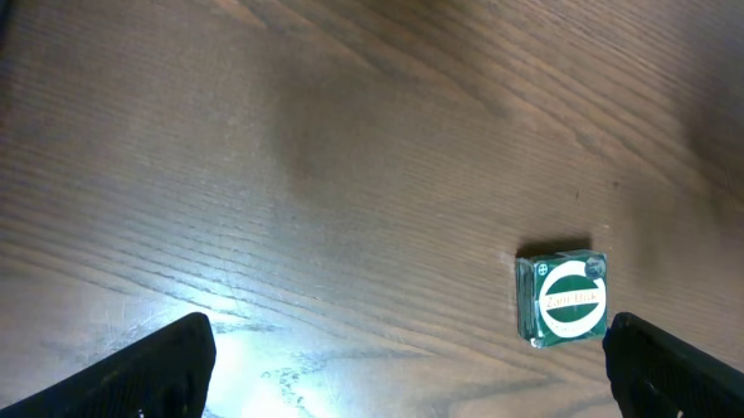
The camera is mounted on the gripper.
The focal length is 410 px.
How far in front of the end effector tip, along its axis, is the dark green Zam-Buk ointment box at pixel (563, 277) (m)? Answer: 0.163 metres from the fingertips.
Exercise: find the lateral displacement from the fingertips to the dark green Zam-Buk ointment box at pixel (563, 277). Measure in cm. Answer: Estimate: 11.2 centimetres right.
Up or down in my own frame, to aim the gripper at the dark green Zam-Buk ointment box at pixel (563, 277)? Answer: The gripper should go down.
